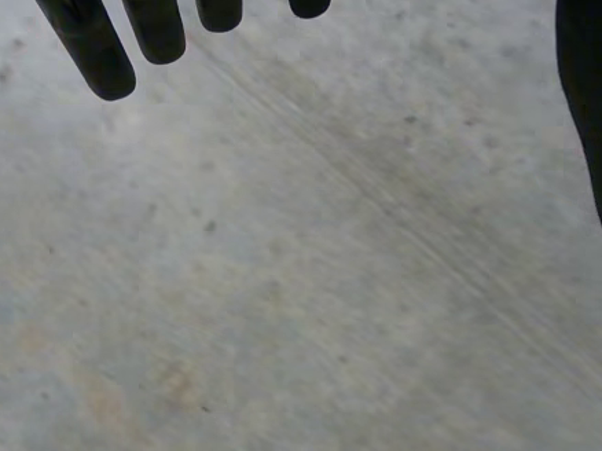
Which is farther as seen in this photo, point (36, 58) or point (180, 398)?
point (36, 58)

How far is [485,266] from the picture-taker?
1.572 ft

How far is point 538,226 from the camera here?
1.596 ft

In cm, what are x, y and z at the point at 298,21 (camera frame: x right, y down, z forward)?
(-0.2, -21.7, 57.0)

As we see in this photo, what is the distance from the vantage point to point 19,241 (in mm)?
516

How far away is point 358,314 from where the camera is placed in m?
0.475

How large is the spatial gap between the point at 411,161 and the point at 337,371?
20.8cm

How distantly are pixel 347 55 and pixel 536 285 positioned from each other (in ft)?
0.959

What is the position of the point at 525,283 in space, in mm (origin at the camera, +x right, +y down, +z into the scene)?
(200, 52, 472)

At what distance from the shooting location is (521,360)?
45.3cm

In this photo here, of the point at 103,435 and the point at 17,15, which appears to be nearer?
the point at 103,435

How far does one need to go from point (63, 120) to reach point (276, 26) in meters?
0.239

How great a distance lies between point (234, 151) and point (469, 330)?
10.81 inches

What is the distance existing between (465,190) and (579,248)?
11.4cm

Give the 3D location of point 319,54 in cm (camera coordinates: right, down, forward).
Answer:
(2.0, -17.7, 55.6)

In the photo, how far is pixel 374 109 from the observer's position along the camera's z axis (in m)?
0.533

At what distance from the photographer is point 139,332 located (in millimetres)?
483

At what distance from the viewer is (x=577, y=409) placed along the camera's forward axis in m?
0.439

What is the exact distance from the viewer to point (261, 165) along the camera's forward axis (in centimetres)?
52.3

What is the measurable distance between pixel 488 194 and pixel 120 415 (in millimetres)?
382

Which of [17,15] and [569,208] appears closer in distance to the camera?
[569,208]
